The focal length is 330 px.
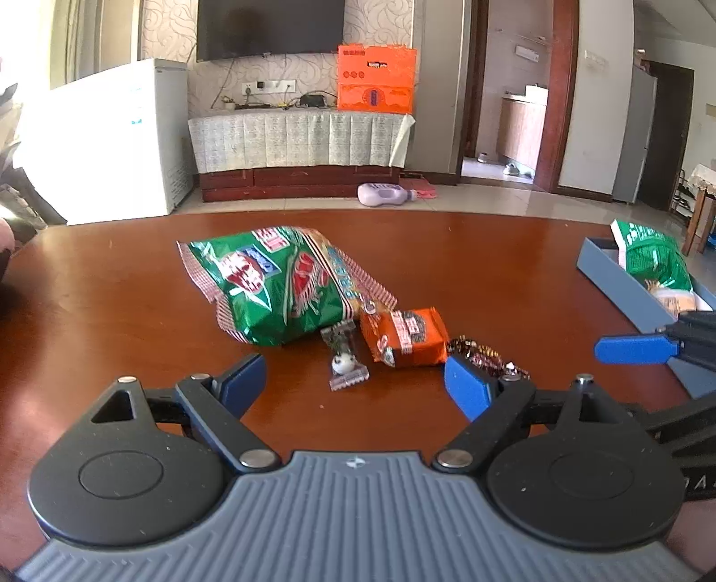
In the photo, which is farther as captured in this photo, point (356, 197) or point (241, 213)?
point (356, 197)

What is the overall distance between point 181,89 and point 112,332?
191.0 centimetres

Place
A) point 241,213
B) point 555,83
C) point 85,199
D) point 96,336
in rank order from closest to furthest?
point 96,336
point 241,213
point 85,199
point 555,83

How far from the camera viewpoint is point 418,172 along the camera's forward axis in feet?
7.134

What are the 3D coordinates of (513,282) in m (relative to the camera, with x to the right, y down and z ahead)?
(0.157, 0.003, 0.309)

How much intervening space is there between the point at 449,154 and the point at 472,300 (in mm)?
2122

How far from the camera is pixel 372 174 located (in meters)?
1.785

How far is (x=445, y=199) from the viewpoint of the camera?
1.925m

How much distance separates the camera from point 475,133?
3.296m

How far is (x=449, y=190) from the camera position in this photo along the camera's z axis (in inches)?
82.67

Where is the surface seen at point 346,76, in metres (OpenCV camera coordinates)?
(-0.058, -1.030, 1.472)

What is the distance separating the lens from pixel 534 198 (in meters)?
2.195

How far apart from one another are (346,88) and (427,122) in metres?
0.706

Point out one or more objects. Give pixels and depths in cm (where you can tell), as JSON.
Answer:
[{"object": "clear-wrapped candy", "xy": [345, 363]}, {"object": "green prawn-cracker bag", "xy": [277, 286], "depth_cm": 19.9}, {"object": "orange packet", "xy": [405, 336], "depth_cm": 20.9}, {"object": "dark foil candy", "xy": [483, 354], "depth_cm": 20.6}, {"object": "white freezer", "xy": [120, 143], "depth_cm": 125.4}, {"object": "blue tray", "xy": [627, 291], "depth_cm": 26.1}]

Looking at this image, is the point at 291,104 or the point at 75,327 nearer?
the point at 75,327

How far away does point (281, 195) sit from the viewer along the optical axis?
178.9 centimetres

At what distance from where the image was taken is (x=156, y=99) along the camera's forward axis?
1.208m

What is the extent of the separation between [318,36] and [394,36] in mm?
482
